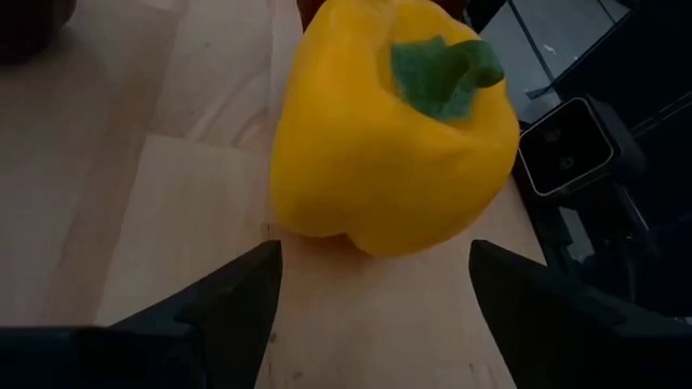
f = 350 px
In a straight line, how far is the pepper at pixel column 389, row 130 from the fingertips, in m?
0.042
